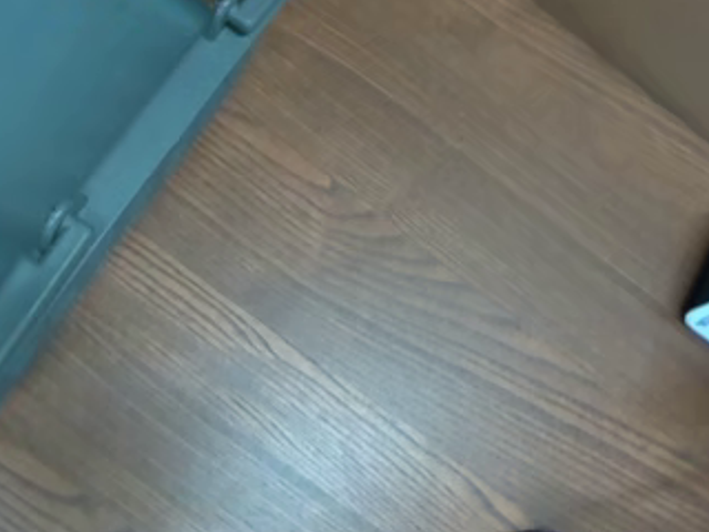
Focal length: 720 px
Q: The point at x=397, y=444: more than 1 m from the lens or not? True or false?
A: false
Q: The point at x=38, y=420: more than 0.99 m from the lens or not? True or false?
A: false
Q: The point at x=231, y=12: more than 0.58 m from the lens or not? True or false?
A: false
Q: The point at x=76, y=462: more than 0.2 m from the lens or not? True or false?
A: true
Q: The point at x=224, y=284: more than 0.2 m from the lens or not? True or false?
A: true
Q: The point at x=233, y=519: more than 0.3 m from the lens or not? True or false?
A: true
